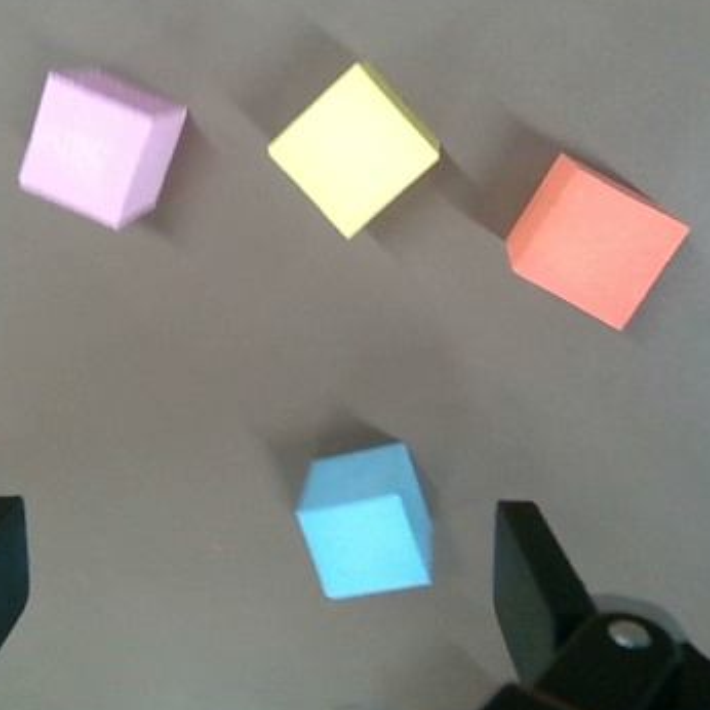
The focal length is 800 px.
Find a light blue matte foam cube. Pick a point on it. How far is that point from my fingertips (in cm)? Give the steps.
Where the fingertips would meet: at (260, 545), depth: about 16.4 cm
Light blue matte foam cube: at (366, 522), depth: about 44.6 cm
Ahead = object depth - fingertip depth = 44.6 - 16.4 = 28.2 cm
Right of the fingertips: about 4.2 cm
Down from the fingertips: about 9.3 cm
Total distance = sqrt(ahead^2 + right^2 + down^2) = sqrt(28.2^2 + 4.2^2 + 9.3^2) = 30.0 cm
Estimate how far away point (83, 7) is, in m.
0.460
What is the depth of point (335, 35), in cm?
44.0
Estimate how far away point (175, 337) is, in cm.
50.4
